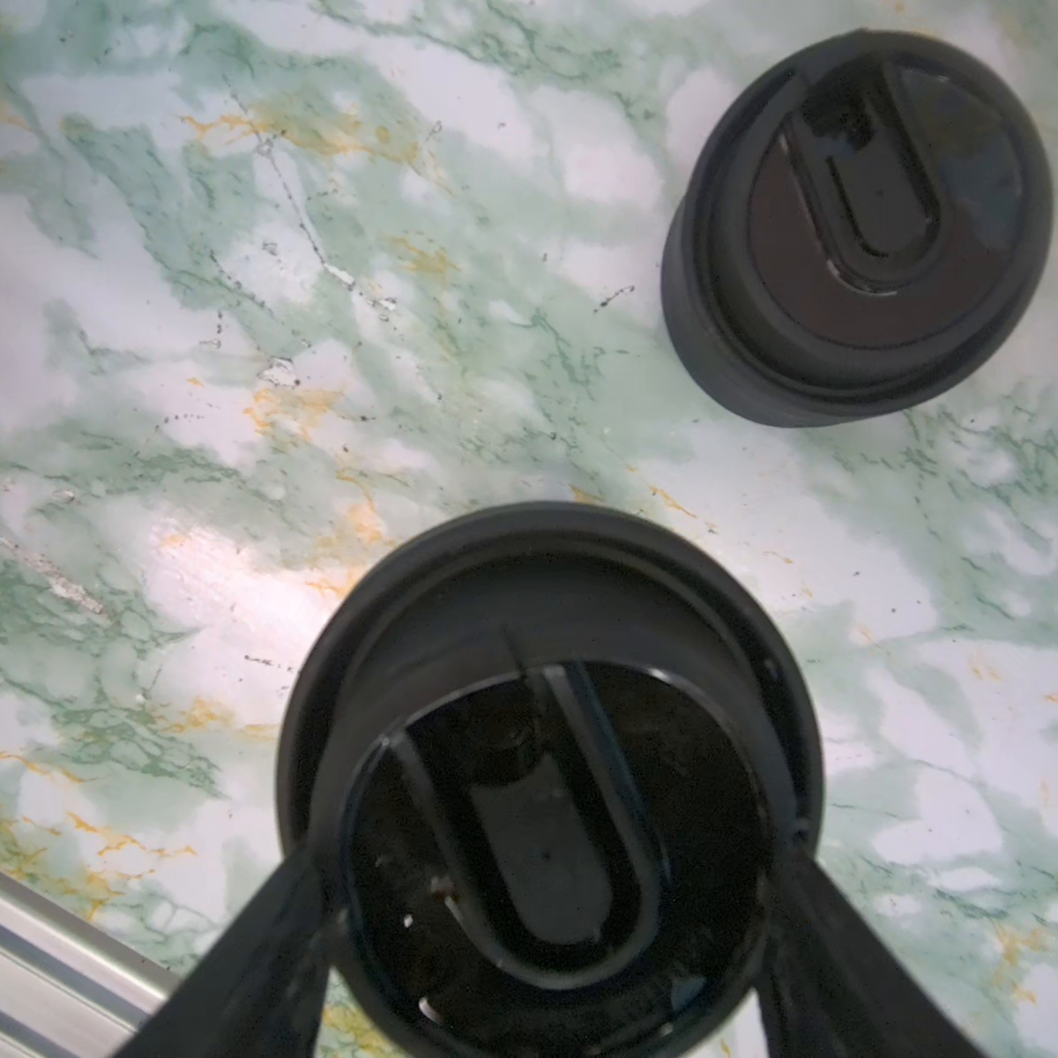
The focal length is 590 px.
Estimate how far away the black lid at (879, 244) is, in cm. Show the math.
True size ≈ 8.5 cm
Edge pixels: (696, 169), (1026, 304)
Size in the image = √((1026 - 696)² + (304 - 169)²) = 357 px
Depth = focal length · true size / size in the image = 590 · 8.5 / 357 = 14.0 cm
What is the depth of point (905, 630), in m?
0.204
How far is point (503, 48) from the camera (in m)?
0.184
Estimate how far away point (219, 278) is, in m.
0.192
